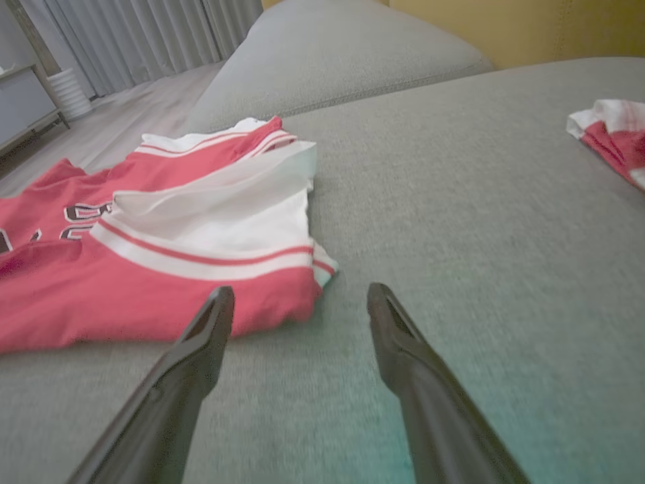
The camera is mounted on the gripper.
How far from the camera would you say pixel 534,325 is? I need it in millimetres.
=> 133 mm.
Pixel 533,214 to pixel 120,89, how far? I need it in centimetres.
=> 421.0 cm.
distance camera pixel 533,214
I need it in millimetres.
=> 177 mm.
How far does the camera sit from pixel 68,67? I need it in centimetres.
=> 297.4 cm.
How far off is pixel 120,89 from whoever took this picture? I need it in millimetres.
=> 3390 mm.
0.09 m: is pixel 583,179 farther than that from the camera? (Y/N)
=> Y.
